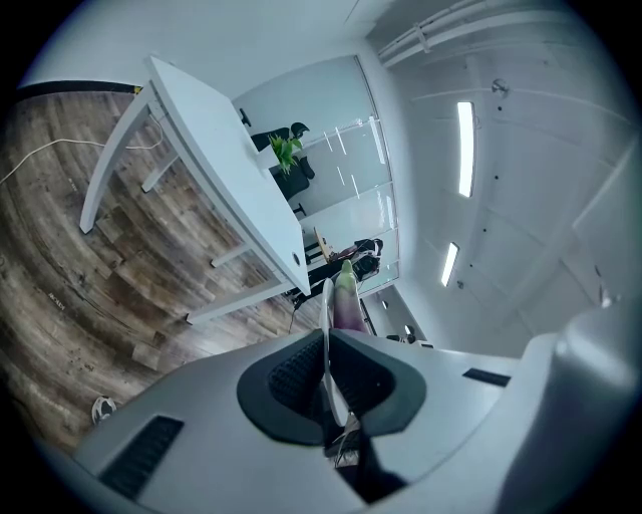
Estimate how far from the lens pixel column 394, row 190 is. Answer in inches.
Pixel column 394, row 190 sits about 106.3 in away.
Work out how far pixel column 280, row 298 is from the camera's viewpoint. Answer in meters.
2.009 m or so.
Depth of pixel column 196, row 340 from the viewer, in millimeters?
About 674 mm.
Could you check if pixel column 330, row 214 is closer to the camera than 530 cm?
yes
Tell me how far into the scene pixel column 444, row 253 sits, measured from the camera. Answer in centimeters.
About 297.8 cm from the camera.
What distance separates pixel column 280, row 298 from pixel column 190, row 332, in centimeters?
I get 136.8 cm.
